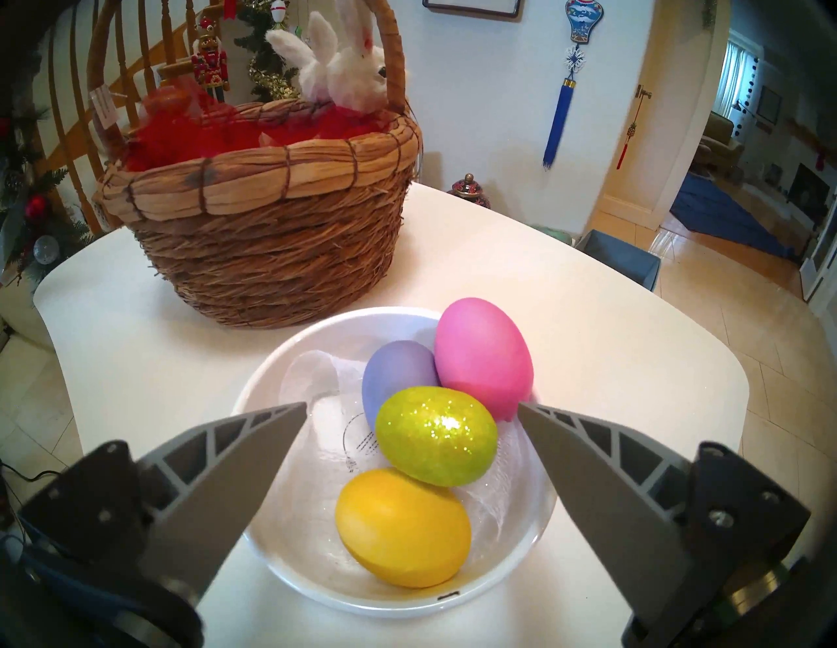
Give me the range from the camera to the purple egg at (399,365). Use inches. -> 5.8 inches
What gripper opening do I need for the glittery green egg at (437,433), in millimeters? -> 43 millimeters
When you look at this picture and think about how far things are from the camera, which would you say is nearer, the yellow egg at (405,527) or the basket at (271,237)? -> the yellow egg
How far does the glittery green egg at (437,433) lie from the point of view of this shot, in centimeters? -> 10.1 centimeters
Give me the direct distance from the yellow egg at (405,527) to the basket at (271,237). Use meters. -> 0.159 meters
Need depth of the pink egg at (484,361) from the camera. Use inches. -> 4.9 inches
